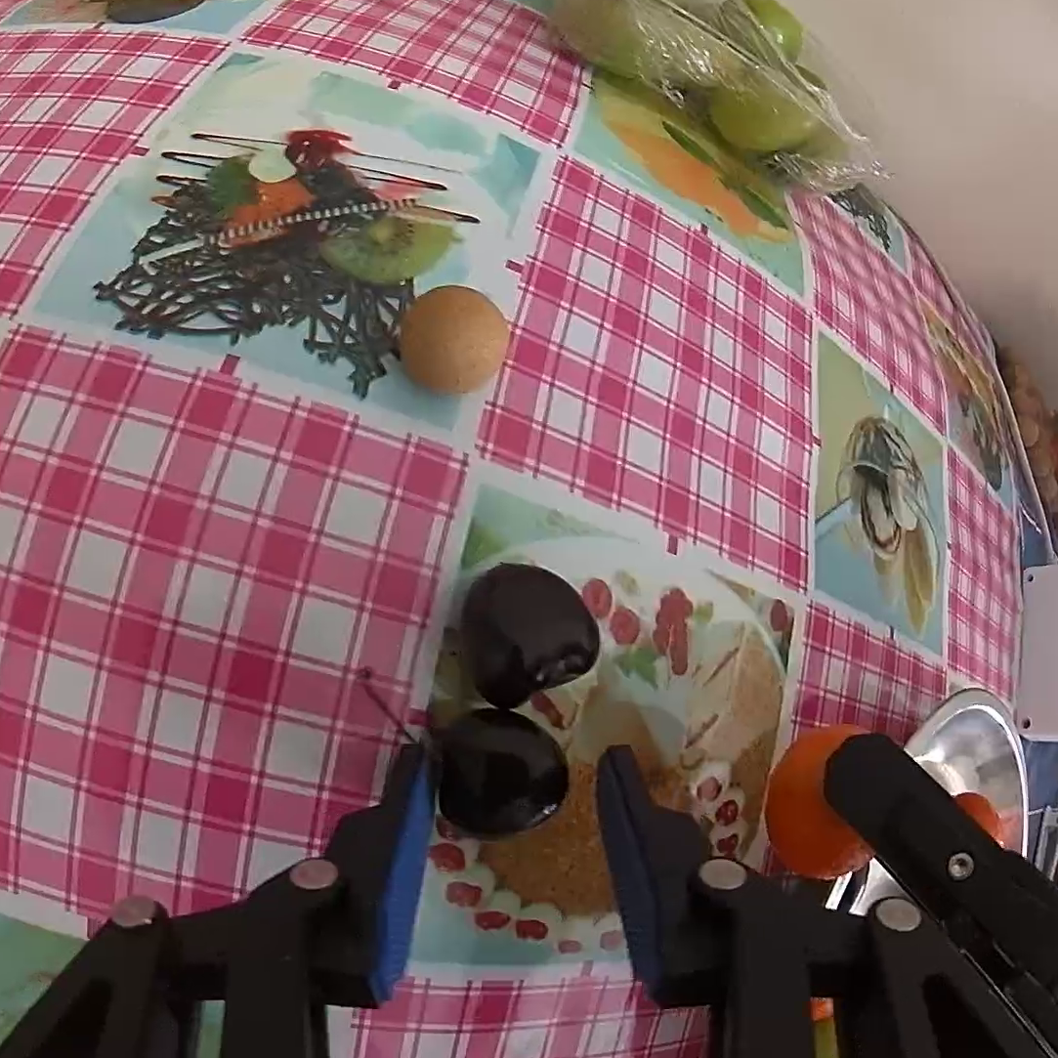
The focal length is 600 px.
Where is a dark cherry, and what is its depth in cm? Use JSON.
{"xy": [526, 632], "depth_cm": 11.9}
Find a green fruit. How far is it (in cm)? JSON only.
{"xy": [391, 249], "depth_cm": 13.7}
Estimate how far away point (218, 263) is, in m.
0.118
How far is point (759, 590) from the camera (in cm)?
17.8
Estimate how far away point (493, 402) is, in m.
0.146
